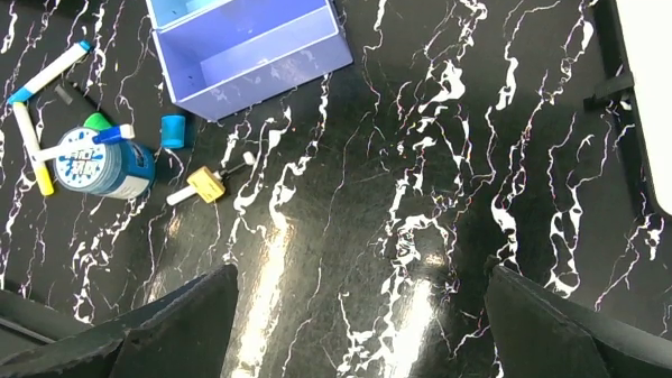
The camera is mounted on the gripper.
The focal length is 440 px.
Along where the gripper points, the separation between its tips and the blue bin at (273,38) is 36.6 centimeters.
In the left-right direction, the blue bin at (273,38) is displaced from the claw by 9.3 centimeters to the left.
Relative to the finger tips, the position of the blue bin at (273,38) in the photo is higher.
